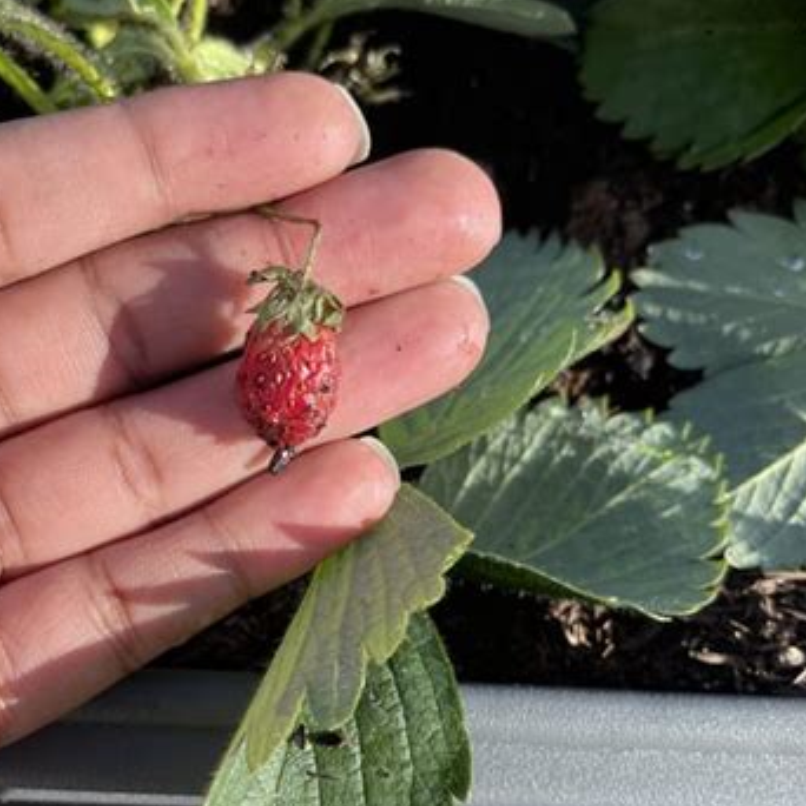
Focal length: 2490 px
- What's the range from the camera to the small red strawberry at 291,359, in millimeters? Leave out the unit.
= 330
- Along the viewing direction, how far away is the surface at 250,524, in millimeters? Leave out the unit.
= 346
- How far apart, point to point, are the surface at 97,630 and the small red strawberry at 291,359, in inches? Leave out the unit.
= 2
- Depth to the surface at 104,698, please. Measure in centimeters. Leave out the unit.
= 36
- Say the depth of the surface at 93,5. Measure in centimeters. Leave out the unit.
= 37
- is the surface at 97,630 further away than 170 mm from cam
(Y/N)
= Y
